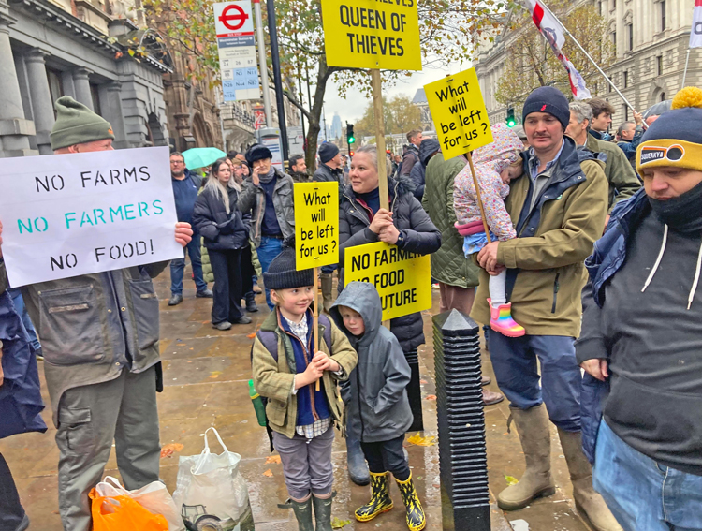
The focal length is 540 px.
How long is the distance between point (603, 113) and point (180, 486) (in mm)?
5937

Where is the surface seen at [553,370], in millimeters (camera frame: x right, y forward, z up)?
(1139, 3037, -589)

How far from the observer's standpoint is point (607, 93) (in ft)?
184

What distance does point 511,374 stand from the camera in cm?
328

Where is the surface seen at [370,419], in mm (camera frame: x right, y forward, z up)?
(111, 3125, -888)

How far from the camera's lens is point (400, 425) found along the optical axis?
3141 millimetres

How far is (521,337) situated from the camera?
3.21m

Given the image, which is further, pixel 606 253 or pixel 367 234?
pixel 367 234

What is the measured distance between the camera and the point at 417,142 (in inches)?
420

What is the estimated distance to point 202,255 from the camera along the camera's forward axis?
28.1 feet

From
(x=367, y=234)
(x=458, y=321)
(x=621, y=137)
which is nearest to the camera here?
(x=458, y=321)

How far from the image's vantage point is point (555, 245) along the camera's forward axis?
9.62 feet

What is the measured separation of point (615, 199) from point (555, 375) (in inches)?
101

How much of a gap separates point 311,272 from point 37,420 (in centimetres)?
174

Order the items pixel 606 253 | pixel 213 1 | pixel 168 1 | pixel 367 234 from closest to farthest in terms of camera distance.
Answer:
pixel 606 253
pixel 367 234
pixel 213 1
pixel 168 1

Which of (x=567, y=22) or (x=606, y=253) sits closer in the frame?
(x=606, y=253)

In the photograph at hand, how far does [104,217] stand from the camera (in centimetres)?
290

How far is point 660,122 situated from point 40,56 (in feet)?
53.5

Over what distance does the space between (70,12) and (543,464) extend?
18.2m

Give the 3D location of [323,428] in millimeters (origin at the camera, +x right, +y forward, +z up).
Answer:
(-150, 2943, -887)

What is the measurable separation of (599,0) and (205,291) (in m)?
66.0

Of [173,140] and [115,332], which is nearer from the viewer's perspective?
[115,332]

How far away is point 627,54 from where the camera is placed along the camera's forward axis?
54.1 metres
